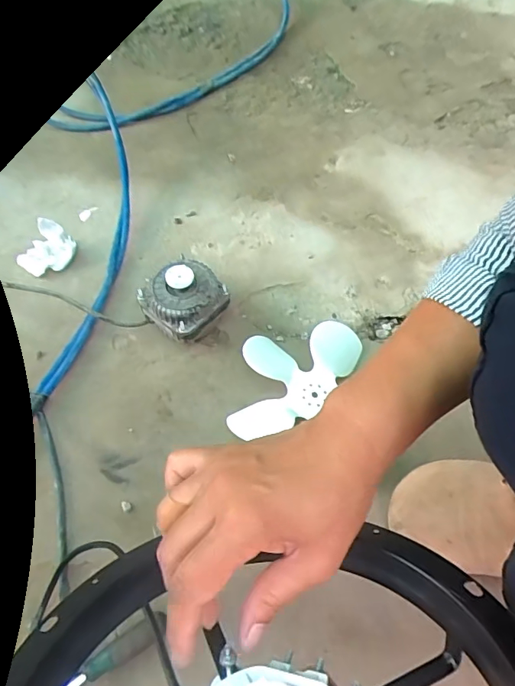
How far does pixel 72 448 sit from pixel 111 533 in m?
0.099

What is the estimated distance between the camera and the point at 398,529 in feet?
1.414

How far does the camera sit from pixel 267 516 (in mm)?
242

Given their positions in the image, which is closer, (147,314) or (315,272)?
(147,314)

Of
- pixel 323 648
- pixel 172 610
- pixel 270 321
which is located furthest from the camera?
pixel 270 321

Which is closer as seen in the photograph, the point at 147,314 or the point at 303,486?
the point at 303,486

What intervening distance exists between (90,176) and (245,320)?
0.325m

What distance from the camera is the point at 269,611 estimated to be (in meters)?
0.255

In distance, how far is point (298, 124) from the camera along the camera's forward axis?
2.424 feet

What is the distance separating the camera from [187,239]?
63.9 centimetres

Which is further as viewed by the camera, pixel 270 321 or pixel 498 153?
pixel 498 153

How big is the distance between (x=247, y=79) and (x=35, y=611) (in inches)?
31.87

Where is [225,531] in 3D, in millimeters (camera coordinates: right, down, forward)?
(-16, 94, 238)

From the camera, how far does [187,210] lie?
64.5 centimetres

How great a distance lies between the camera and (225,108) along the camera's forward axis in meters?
0.755

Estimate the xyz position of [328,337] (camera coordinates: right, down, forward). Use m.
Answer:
(0.081, -0.007, 0.545)

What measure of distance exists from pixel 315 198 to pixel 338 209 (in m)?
0.035

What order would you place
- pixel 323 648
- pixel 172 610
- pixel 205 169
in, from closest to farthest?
pixel 172 610, pixel 323 648, pixel 205 169

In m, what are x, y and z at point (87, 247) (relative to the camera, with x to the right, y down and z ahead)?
(-0.222, -0.125, 0.622)

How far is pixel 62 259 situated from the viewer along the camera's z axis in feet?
1.971

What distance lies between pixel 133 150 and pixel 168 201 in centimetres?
11.3

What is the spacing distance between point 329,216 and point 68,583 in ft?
1.702

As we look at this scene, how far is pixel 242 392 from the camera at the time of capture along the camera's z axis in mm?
526
